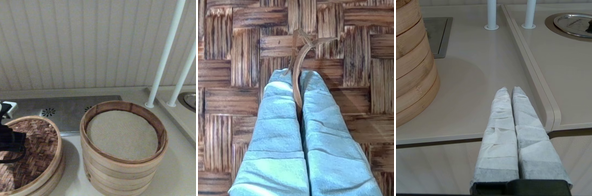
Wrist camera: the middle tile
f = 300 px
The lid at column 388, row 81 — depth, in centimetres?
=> Depth: 17.3 centimetres.
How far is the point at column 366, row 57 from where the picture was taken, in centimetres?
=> Depth: 17.4 centimetres.
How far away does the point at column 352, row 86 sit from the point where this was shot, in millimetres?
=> About 171 millimetres from the camera.
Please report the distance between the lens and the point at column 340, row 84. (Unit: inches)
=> About 6.7 inches from the camera.
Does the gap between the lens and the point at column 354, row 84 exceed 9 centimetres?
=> yep
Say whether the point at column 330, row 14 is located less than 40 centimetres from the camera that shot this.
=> yep
